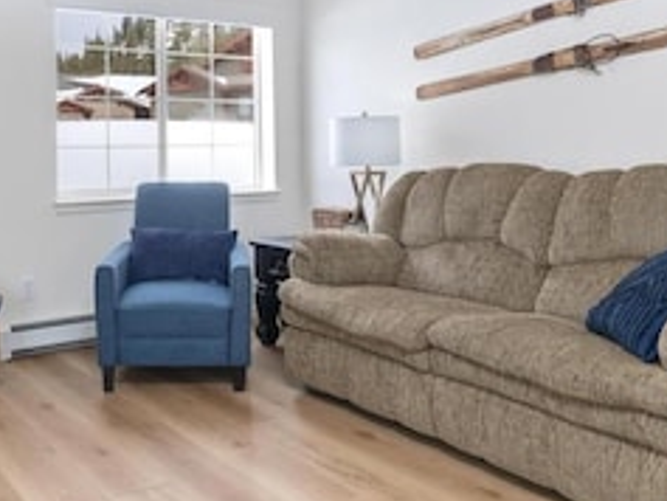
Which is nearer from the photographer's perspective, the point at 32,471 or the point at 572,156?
the point at 32,471

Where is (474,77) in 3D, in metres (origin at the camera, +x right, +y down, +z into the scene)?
(0.71, -0.92, 3.95)

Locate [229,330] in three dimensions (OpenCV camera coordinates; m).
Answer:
(-0.50, 0.35, 3.43)

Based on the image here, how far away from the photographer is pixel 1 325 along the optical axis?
385cm

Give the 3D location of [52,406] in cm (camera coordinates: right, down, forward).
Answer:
(-124, 67, 320)

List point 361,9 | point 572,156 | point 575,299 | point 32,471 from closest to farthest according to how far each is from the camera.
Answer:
point 32,471 < point 575,299 < point 572,156 < point 361,9

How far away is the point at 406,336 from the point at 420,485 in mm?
528

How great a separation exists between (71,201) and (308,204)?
5.52 feet

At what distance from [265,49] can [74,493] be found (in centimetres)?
325

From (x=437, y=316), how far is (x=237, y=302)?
92 centimetres

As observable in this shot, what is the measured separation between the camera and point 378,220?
12.7 ft

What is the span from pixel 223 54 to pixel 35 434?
9.01 ft

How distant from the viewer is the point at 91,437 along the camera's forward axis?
2.89 metres

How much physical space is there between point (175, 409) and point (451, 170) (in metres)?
1.73

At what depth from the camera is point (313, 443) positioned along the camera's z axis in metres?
2.98

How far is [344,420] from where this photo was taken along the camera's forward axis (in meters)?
3.23

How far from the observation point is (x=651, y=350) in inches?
97.1

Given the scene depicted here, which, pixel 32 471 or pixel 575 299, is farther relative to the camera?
pixel 575 299

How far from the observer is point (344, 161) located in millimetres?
4021

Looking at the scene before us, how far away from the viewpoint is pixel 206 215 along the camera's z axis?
12.9 feet

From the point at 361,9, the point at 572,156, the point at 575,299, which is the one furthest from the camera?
the point at 361,9

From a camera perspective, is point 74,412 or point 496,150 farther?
point 496,150

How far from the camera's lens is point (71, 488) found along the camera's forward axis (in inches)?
97.7
